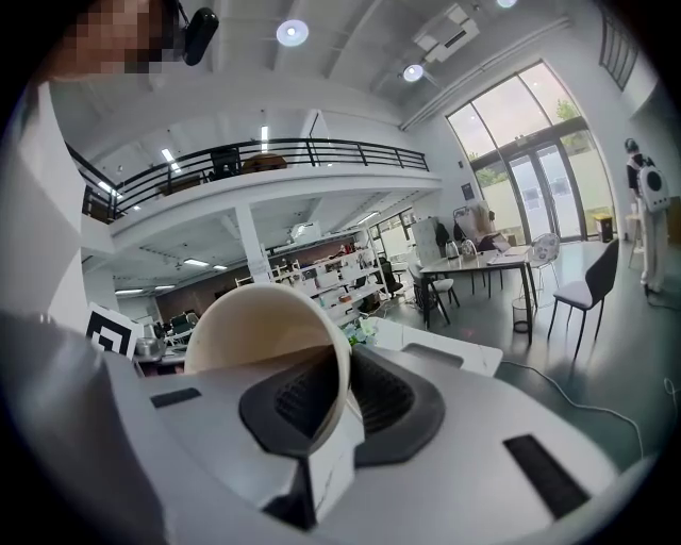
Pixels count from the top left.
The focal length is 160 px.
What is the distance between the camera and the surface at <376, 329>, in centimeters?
53.7 centimeters
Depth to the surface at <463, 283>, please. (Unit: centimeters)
264.3 centimeters
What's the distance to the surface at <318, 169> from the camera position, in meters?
2.530 meters
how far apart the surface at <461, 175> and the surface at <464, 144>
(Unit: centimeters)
95.2 centimeters
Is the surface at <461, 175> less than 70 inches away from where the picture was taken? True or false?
False
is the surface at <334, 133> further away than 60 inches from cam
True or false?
True
